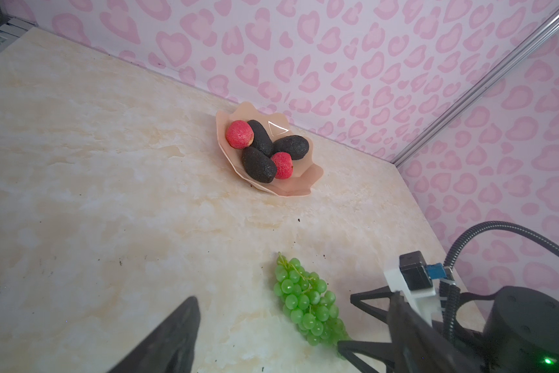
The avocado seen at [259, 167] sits 35.9 centimeters from the gripper's fingertips.
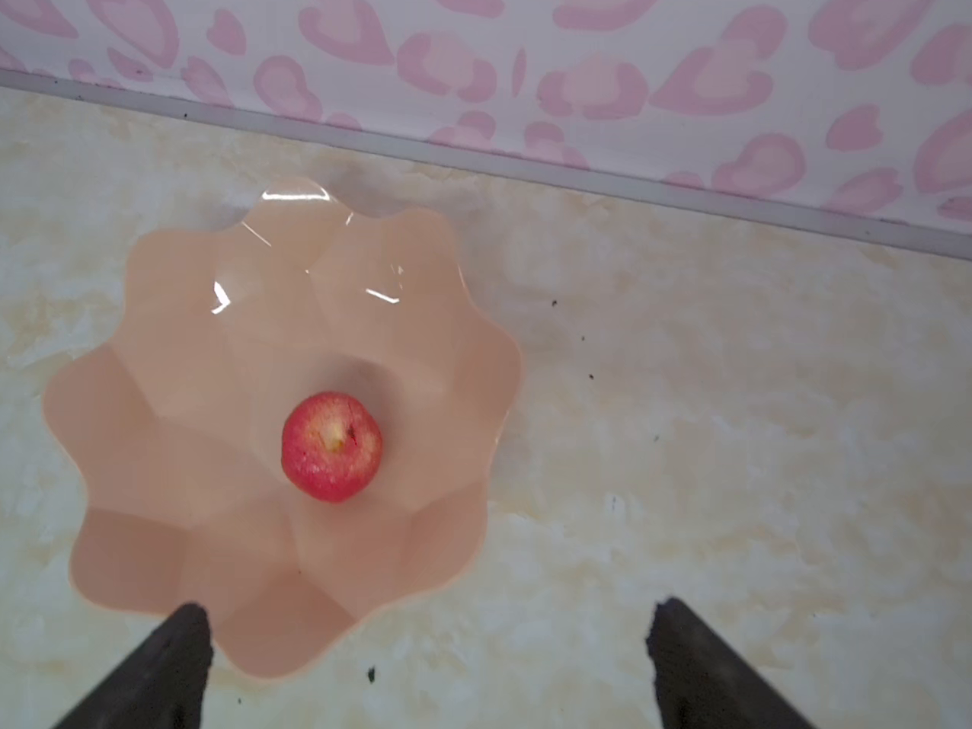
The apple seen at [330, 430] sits 18.4 centimeters from the gripper's fingertips.
